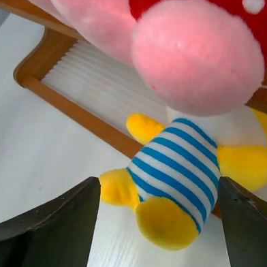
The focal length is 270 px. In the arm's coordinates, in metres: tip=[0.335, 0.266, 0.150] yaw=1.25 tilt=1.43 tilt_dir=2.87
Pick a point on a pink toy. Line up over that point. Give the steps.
Pink toy: at (200, 56)
Where the gripper would land: (177, 204)
Error right in the picture ≈ 0.040 m
Error up in the picture ≈ -0.009 m (measured in the arm's xy plane; from this camera angle, the point appears above the landing spot)
Picture right, in the arm's axes = (cos(yaw), sin(yaw)) = (cos(1.25), sin(1.25)) = (0.315, 0.949)
Picture up, in the arm's axes = (-sin(yaw), cos(yaw)) = (-0.949, 0.315)
Move = error right * picture right + error up * picture up = 0.040 * (0.315, 0.949) + (-0.009) * (-0.949, 0.315) = (0.021, 0.035) m
New position = tip + move = (0.335, 0.266) + (0.021, 0.035) = (0.356, 0.301) m
Length of the move = sqrt(0.021^2 + 0.035^2) = 0.041 m
Lined up to begin with (within 0.02 m)? 0.041 >= 0.02, so no
